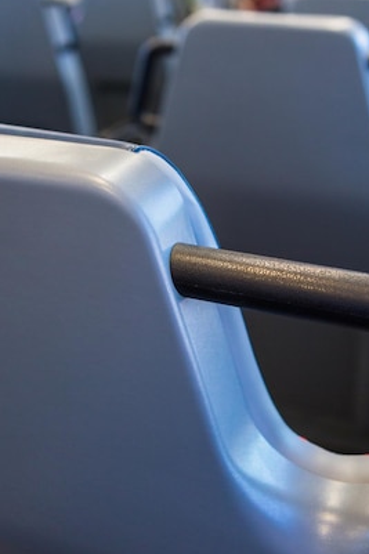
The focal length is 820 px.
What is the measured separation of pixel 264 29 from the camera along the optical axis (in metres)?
1.35

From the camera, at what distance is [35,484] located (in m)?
0.71

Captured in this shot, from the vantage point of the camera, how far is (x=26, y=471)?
706 mm

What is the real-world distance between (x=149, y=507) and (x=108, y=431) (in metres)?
0.08

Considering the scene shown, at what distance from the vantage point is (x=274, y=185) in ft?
4.76

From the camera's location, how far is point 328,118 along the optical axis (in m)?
1.38

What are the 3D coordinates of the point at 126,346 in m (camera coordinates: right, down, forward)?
(-0.04, 0.05, 0.62)

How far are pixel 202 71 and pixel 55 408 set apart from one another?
0.87 meters

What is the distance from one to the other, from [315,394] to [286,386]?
58mm

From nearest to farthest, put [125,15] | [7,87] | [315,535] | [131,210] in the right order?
[131,210], [315,535], [7,87], [125,15]

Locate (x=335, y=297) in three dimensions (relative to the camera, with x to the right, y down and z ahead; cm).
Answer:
(11, 2, 59)

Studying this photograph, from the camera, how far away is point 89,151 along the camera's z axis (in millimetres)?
615

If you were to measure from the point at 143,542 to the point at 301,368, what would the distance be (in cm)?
88

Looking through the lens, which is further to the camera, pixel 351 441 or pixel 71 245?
pixel 351 441

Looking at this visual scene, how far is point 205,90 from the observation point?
4.63 feet

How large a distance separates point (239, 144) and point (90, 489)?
863 mm

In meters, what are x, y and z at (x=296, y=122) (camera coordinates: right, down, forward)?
(0.19, -0.27, 1.39)

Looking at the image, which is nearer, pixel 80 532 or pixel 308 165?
pixel 80 532

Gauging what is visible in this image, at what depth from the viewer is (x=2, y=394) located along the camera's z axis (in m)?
0.68

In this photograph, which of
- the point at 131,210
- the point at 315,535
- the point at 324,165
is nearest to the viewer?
the point at 131,210

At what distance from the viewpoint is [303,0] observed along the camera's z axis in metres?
2.61

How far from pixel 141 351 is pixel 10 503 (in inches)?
8.4
